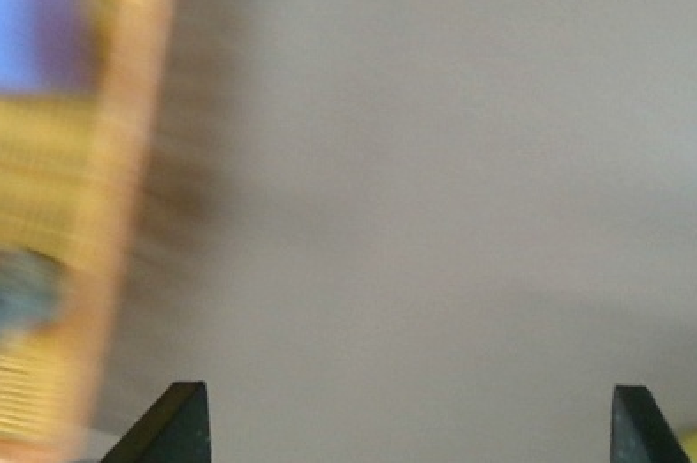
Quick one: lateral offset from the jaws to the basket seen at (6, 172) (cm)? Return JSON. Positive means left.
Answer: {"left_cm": 24.7}
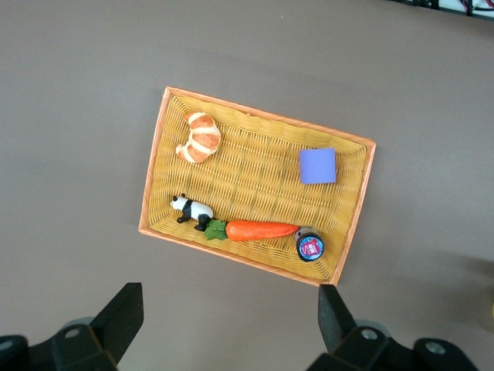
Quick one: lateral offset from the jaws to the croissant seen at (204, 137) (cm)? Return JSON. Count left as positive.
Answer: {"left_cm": 7.4}
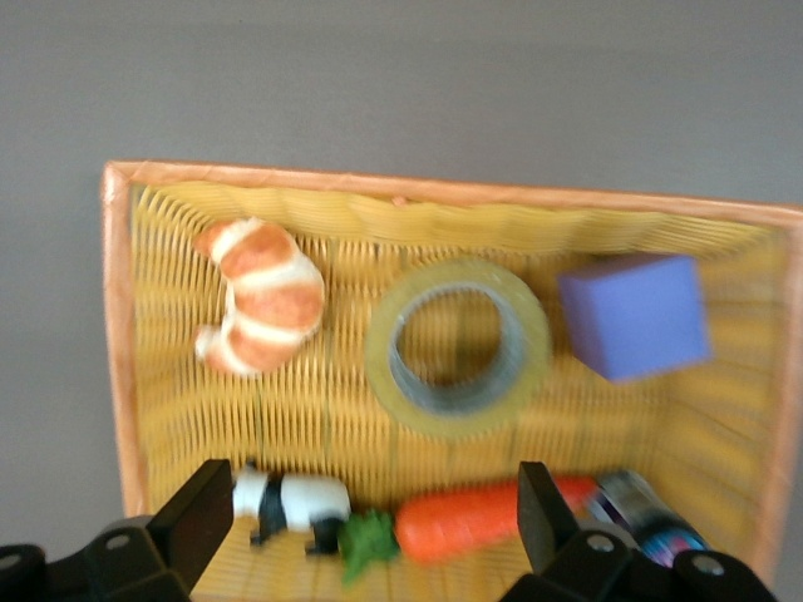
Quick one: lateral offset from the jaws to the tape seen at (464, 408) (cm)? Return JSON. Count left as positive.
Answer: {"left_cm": -4.8}
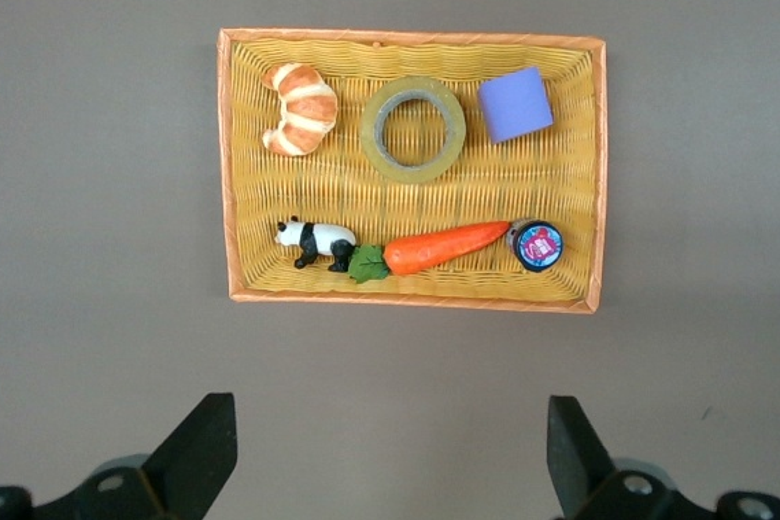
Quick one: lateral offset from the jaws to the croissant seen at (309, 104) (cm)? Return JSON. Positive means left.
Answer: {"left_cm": 11.2}
